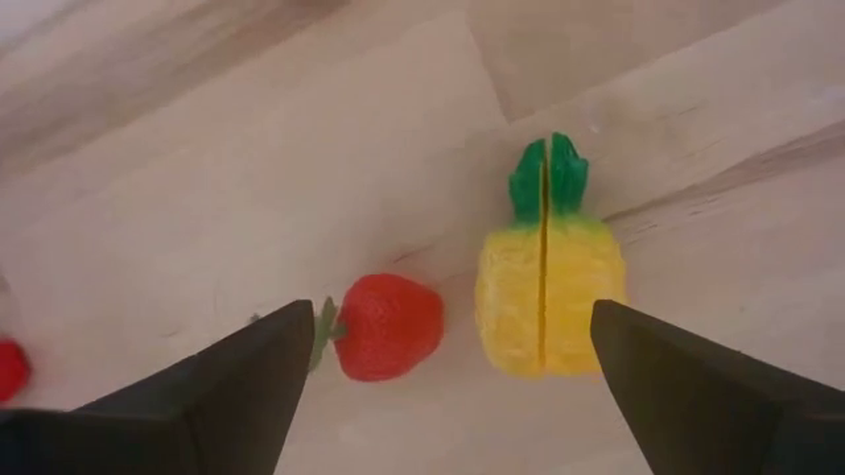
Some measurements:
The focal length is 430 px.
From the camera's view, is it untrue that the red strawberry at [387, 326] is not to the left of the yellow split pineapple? yes
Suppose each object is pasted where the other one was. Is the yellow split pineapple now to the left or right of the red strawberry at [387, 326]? left
